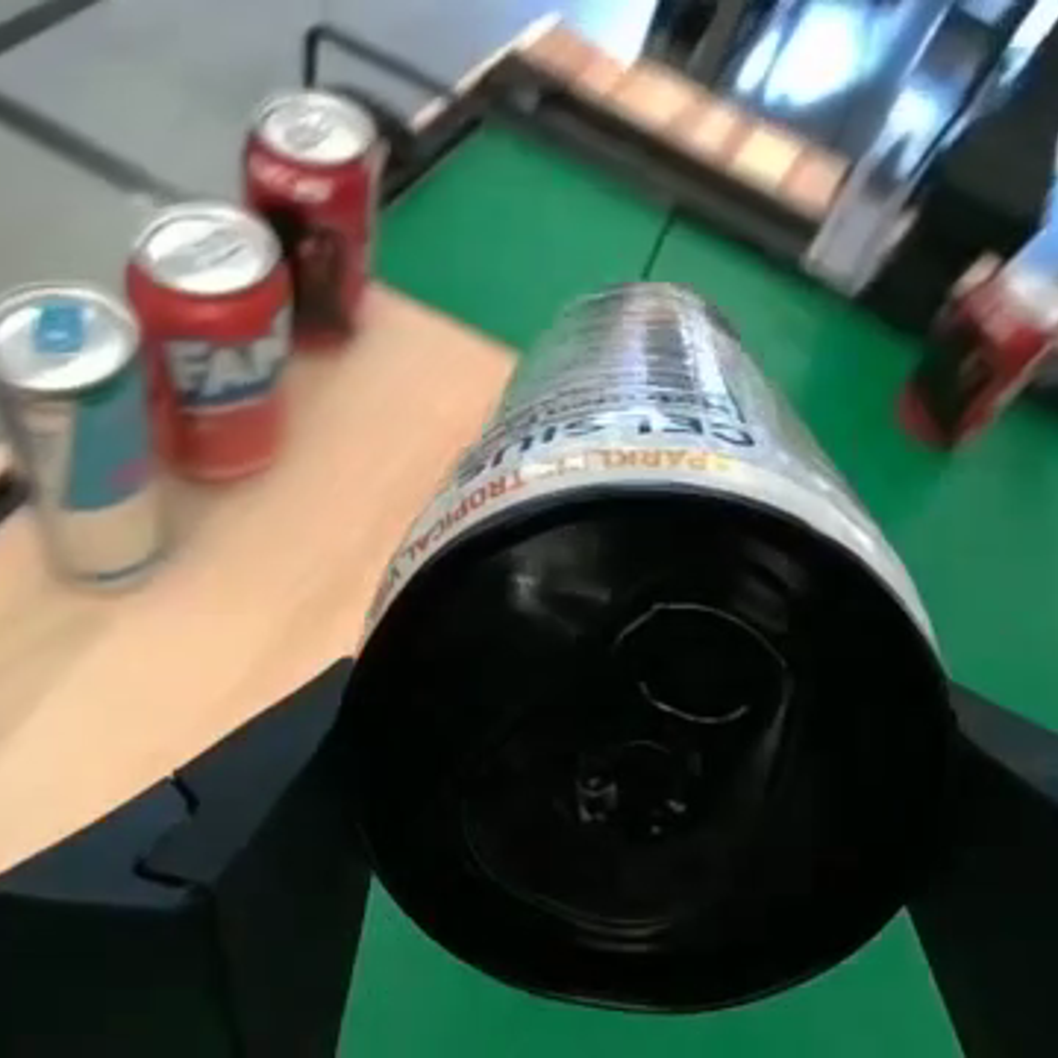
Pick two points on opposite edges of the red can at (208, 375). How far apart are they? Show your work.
Actual span ≈ 12.4 cm
Edge pixels: (208, 204), (208, 480)
Span in the image = 480 − 204 = 276 px
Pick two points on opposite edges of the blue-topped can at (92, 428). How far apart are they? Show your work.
Actual span ≈ 5.0 cm
Edge pixels: (14, 456), (144, 410)
Span in the image = √((144 − 14)² + (456 − 410)²) = 138 px
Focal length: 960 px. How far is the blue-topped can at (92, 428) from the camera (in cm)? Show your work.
Distance = focal length × actual span / span in the image = 960 × 5.0 / 138 = 34.8 cm
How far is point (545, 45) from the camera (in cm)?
87.7
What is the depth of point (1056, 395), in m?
0.732
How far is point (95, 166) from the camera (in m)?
1.876
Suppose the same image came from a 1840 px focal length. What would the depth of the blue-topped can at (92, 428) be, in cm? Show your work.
Distance = focal length × actual span / span in the image = 1840 × 5.0 / 138 = 66.7 cm
